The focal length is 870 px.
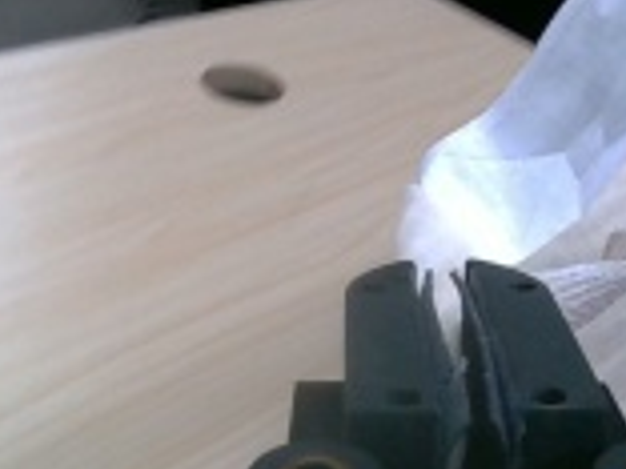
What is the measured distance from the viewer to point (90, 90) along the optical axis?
483 mm

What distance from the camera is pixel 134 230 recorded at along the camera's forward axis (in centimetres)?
39.3

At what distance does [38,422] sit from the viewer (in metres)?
0.300

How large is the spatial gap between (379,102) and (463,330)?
0.447 meters

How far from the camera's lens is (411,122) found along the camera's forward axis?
0.527 m

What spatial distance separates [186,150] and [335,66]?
153mm

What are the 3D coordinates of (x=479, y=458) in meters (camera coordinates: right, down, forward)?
(0.017, 0.023, 0.086)

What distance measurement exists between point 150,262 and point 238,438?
0.102m

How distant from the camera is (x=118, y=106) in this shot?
0.476 meters

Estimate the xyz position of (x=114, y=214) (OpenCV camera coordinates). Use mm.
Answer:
(-89, -9, 400)

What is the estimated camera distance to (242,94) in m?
0.515

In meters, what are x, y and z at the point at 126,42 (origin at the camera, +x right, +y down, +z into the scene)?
(-0.111, -0.115, 0.536)

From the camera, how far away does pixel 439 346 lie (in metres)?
0.089

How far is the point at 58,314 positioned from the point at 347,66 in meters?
0.292

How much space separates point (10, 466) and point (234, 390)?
84 millimetres

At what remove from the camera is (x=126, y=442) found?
0.300 m

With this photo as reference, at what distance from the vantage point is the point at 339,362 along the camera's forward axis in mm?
349
